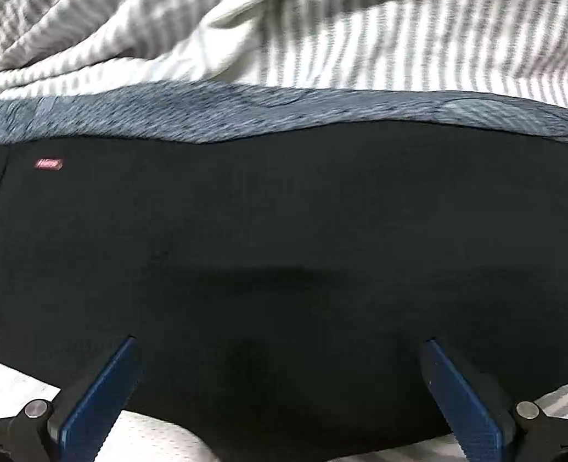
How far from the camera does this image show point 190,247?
16.3cm

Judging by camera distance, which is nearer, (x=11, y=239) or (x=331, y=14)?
(x=11, y=239)

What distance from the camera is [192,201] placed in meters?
0.172

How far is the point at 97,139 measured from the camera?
19.1cm

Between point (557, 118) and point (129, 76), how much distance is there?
0.998 ft

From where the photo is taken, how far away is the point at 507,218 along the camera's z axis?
0.154 metres

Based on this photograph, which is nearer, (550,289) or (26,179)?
(550,289)

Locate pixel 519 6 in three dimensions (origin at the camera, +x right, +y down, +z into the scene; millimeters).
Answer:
(189, -181, 177)

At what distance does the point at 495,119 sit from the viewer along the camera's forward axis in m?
0.170

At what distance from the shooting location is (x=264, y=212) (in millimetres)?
167

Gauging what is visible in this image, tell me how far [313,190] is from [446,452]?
0.149 meters

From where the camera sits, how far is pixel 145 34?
0.221 metres

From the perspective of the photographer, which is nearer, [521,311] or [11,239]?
[521,311]

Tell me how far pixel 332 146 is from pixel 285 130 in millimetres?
28

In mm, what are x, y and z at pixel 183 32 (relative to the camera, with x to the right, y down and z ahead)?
(-77, -152, 220)

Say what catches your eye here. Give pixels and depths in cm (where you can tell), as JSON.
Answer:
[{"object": "small red label", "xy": [50, 163], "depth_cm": 18.6}, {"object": "blue-grey patterned band", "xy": [224, 112]}]

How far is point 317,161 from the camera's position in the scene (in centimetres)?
17.3

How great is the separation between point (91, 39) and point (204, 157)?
0.179 metres
